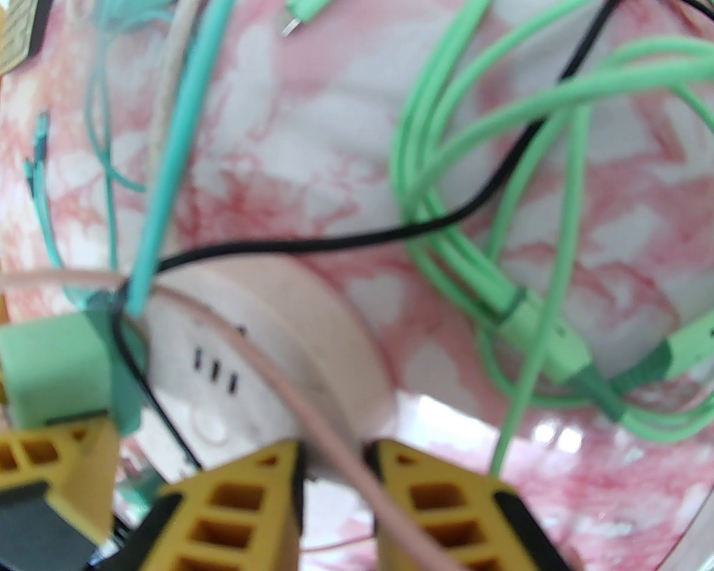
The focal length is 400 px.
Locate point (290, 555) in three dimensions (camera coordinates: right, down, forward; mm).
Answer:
(-13, 56, 66)

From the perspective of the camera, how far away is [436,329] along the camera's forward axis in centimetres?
10.2

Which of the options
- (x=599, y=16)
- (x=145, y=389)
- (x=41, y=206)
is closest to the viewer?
(x=599, y=16)

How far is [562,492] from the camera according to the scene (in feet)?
0.315

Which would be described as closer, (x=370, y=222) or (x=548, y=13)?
(x=548, y=13)

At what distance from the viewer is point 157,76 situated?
12.4cm

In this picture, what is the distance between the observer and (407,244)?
96mm

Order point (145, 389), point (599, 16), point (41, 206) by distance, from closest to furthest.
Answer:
point (599, 16)
point (145, 389)
point (41, 206)

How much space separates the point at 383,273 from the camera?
0.104 m

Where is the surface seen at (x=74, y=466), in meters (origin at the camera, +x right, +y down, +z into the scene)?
(-0.069, 0.046, 0.069)

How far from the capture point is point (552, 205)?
0.267ft

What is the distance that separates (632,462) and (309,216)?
4.84 inches

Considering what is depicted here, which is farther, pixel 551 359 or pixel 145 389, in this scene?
pixel 145 389

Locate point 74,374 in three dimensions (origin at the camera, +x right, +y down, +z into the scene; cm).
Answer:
(-7.3, 2.4, 8.0)

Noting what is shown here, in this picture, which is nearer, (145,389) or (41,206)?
(145,389)

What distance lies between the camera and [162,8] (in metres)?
0.114

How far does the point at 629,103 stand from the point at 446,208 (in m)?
0.055

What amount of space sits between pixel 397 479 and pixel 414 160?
70 millimetres

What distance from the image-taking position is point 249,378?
0.092 metres

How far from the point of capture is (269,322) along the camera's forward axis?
87 mm

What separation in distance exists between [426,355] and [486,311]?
0.077 feet

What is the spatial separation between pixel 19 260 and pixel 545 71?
1.307ft

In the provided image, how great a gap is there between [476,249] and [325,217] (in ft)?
0.139
